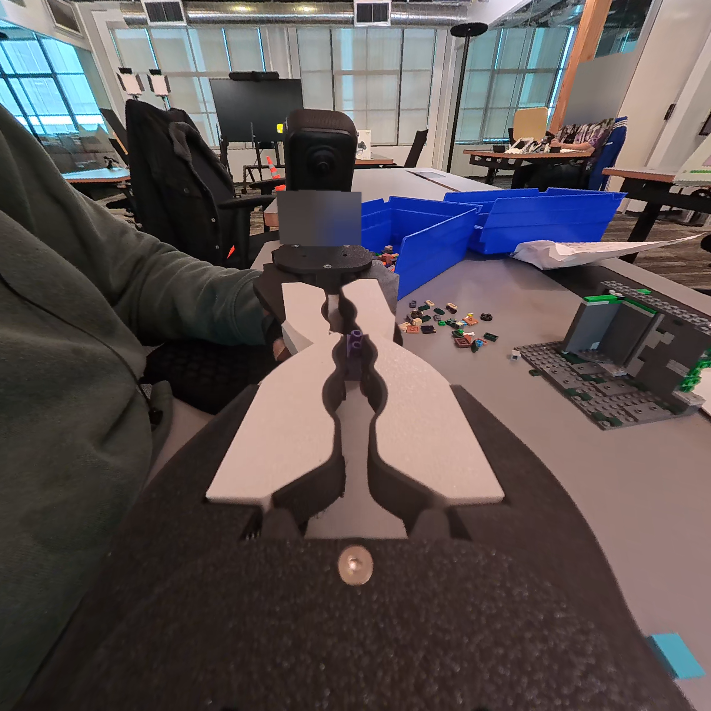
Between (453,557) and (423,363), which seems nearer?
(453,557)

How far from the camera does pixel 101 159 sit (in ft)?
13.40

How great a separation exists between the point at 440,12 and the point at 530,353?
7.07m

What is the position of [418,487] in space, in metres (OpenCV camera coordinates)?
(0.014, 0.029, 0.066)

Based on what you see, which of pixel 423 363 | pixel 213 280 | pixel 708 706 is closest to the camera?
pixel 423 363

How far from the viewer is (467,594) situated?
0.151 ft

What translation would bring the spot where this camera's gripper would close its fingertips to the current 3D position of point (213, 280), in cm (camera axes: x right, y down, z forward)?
(-14.5, -6.8, 16.1)

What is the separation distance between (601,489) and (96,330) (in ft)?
1.29

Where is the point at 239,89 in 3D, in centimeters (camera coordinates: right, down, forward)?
(-166.3, -381.1, 427.3)

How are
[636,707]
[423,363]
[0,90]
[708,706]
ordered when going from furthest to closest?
[0,90]
[708,706]
[423,363]
[636,707]

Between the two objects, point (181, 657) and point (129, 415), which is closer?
point (181, 657)

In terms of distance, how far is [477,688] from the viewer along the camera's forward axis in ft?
0.12

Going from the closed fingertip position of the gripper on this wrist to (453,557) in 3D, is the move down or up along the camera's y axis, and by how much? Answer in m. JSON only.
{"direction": "down", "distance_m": 0.043}

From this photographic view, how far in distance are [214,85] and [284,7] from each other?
178.0 cm

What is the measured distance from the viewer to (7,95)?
4.25m

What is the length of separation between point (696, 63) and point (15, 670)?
601.8 centimetres

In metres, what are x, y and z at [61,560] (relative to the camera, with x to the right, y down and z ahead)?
(-0.138, 0.097, 0.140)

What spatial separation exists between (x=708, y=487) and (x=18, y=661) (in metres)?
0.41

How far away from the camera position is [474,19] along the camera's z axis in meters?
4.69

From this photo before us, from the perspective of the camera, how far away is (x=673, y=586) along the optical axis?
0.17 meters

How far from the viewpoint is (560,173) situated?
2920 millimetres

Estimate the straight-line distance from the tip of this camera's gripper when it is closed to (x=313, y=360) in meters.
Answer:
0.04

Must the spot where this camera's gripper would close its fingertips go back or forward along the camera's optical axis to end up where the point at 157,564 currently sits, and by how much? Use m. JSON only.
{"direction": "back", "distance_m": 0.091}

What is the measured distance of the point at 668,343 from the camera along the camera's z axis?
0.27 m

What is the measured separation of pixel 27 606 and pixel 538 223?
2.518ft

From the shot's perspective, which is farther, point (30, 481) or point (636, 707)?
point (30, 481)

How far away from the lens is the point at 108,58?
4.71 meters
